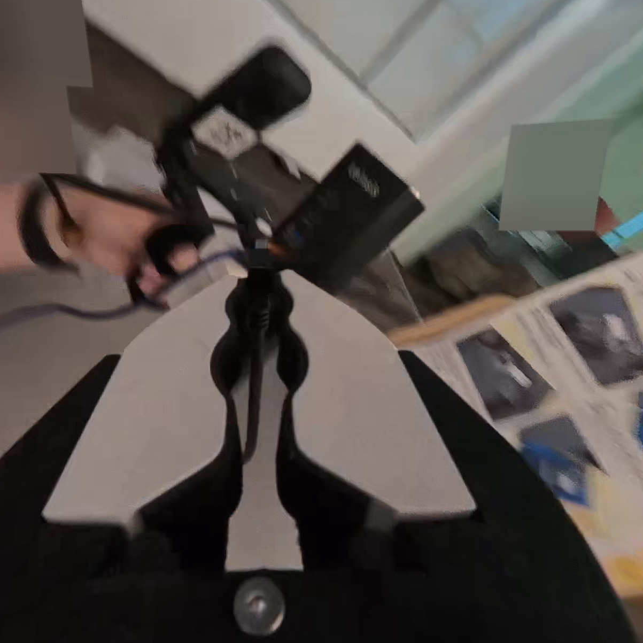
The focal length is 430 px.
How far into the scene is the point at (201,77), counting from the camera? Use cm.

267.7 cm

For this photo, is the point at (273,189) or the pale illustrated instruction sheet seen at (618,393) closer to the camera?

the pale illustrated instruction sheet seen at (618,393)

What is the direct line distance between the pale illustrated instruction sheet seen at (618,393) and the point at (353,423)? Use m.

0.539 m

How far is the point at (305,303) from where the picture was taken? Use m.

0.112 m

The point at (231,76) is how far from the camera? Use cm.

26.0 cm

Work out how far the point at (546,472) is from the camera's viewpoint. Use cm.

51.3 cm

